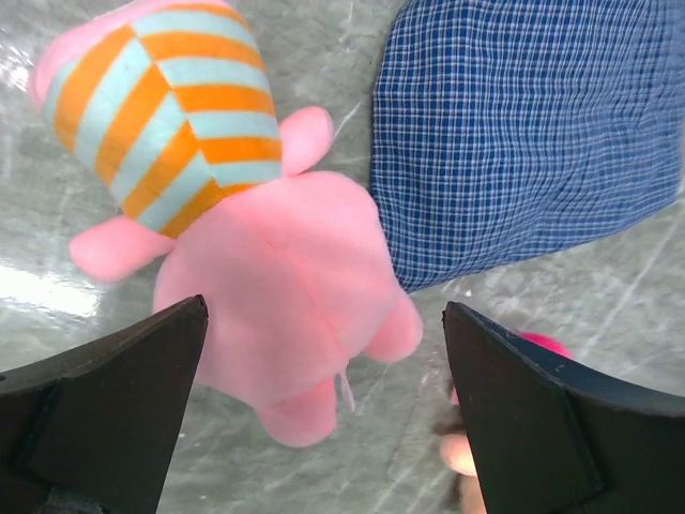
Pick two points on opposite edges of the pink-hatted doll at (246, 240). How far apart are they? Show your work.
Actual span: about 15.9 cm
Edge pixels: (65, 33), (350, 358)
Span in pixels = sqrt((350 - 65)^2 + (358 - 33)^2) = 432 px
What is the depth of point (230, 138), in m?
0.151
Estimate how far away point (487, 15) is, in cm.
21.4
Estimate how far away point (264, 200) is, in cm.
16.0
